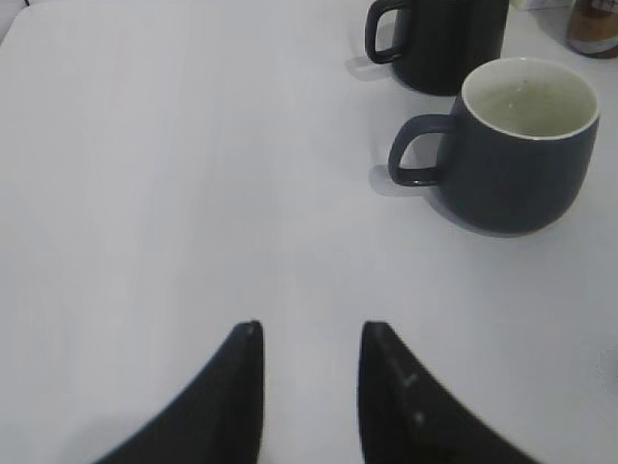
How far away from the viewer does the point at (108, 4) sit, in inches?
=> I'd estimate 22.9 inches.
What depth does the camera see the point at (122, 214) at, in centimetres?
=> Around 38.4 centimetres.
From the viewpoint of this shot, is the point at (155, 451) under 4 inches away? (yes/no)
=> yes
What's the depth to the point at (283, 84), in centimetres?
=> I'd say 47.6 centimetres.
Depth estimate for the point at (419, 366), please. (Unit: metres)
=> Its depth is about 0.097 metres.
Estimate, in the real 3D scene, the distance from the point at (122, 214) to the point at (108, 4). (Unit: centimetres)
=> It's about 31.6 centimetres.
